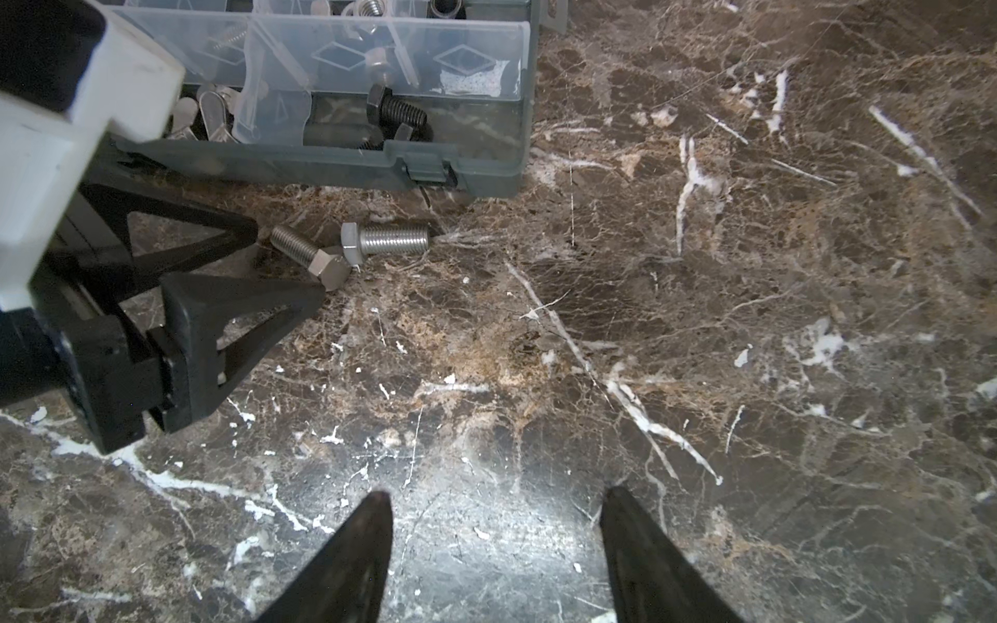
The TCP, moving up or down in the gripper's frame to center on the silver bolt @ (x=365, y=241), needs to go 1.1 inches up.
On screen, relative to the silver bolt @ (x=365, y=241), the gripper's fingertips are lower.
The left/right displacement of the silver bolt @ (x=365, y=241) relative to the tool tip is 3.1 inches to the left.
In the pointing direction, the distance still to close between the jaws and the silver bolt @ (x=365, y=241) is 5.5 inches.
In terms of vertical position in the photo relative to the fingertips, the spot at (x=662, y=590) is further down.
